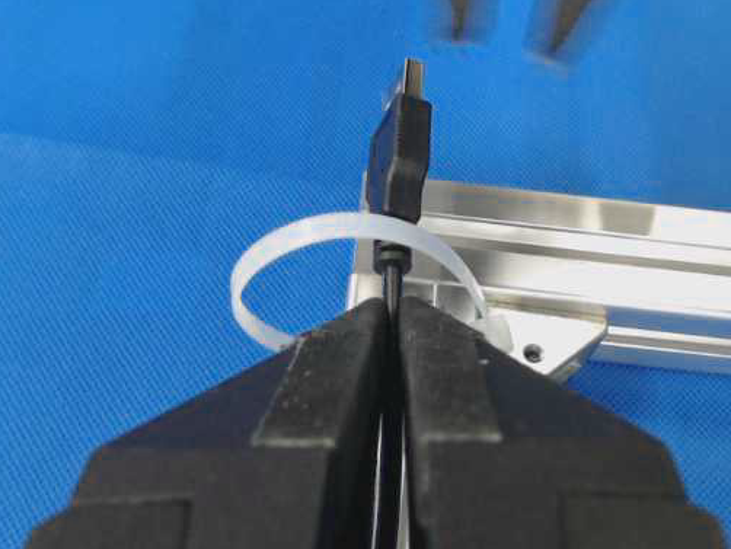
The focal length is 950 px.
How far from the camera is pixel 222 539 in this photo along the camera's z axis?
3.09 inches

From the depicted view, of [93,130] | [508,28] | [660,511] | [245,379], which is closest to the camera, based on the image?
[660,511]

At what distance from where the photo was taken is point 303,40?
27.5 centimetres

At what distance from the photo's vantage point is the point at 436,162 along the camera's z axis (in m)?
0.254

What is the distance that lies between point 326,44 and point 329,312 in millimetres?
89

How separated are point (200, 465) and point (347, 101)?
188 mm

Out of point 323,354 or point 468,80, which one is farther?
point 468,80

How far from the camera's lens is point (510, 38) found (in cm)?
27.9

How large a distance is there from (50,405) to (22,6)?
5.00 inches

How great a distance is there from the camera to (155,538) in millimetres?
79

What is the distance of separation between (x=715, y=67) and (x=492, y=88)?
0.224ft

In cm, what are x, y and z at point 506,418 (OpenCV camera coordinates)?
(1.5, 1.5, 9.8)

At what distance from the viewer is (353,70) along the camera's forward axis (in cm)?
27.0

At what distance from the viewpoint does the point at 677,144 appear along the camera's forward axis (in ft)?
0.857

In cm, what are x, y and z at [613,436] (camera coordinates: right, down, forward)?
(2.4, 1.6, 9.2)

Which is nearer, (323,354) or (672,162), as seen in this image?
(323,354)

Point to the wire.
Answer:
(398, 271)

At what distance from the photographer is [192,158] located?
251 millimetres
